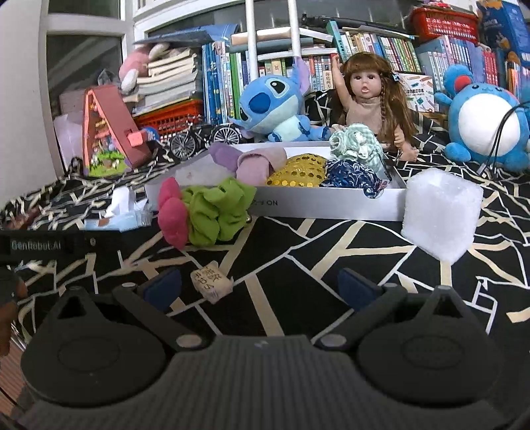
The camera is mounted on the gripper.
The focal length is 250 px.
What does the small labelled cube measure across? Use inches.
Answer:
About 0.9in, judging by the image.
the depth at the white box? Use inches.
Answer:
Estimated at 9.1in.
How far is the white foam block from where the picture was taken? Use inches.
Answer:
Close to 6.1in.
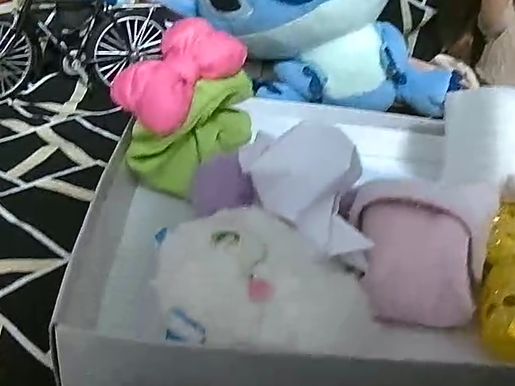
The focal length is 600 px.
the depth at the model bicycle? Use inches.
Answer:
Estimated at 16.6in.
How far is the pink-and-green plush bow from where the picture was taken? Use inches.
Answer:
Close to 10.5in.
